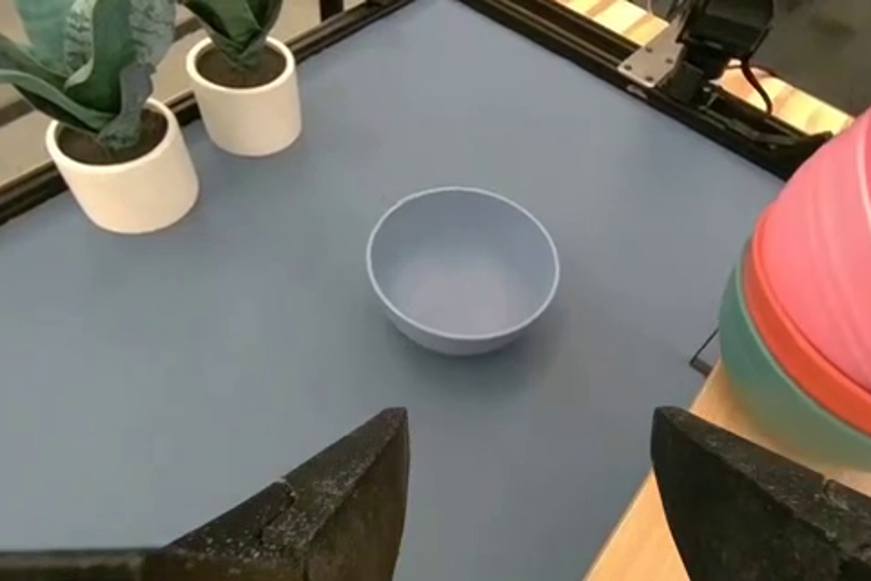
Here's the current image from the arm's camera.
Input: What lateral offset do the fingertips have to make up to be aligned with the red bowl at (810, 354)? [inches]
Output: 5 in right
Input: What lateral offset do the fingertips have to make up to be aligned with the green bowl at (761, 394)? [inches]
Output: 5 in right
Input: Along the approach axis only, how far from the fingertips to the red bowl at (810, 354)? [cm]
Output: 14 cm
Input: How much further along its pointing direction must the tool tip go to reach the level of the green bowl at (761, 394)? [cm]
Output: 18 cm
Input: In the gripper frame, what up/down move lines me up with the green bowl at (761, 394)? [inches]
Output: 3 in down
